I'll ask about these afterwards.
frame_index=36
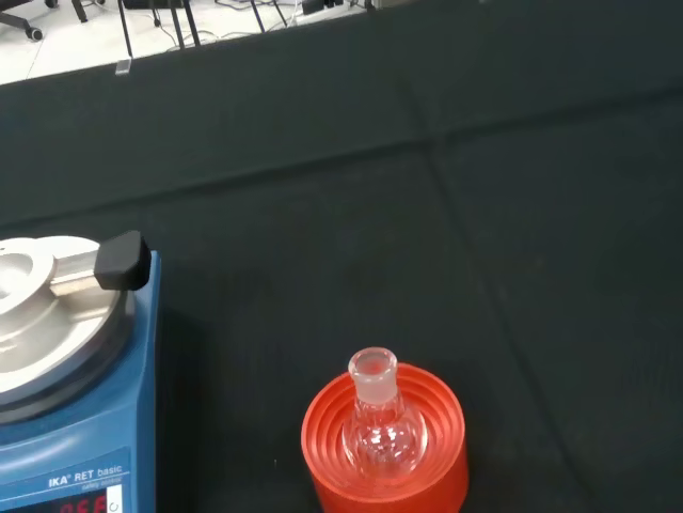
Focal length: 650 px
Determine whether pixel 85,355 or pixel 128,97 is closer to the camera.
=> pixel 85,355
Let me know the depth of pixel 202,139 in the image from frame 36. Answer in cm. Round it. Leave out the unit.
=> 72
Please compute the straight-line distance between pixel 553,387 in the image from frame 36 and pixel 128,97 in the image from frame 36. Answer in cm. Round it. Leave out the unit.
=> 62
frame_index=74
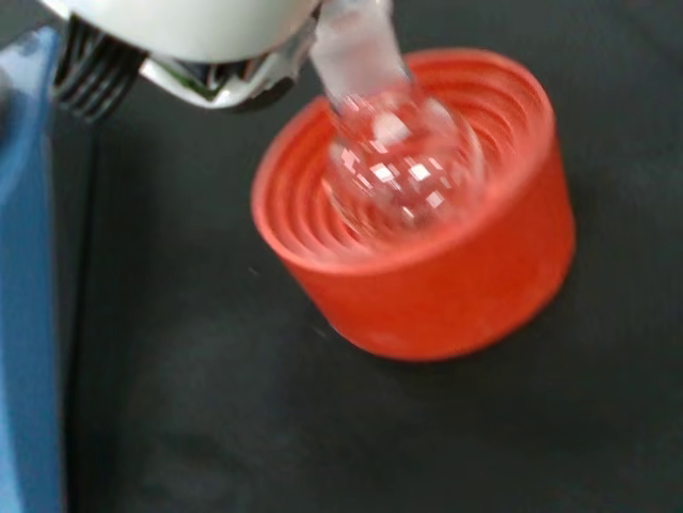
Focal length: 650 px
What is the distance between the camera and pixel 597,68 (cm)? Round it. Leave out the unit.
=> 26
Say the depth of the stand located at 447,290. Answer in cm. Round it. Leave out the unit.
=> 18
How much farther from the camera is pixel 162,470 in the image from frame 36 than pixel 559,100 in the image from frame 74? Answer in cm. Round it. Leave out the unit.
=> 18
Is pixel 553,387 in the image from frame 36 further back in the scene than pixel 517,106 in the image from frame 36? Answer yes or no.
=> no
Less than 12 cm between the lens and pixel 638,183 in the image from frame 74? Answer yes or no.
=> no
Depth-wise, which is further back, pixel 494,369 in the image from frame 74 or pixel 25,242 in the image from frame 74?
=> pixel 25,242 in the image from frame 74
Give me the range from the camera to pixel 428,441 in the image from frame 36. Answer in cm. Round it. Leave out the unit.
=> 38
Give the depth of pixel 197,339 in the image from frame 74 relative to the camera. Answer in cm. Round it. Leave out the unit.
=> 25
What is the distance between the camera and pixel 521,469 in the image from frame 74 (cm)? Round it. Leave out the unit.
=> 18
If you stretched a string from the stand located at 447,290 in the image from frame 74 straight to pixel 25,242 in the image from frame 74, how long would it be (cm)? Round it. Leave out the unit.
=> 16
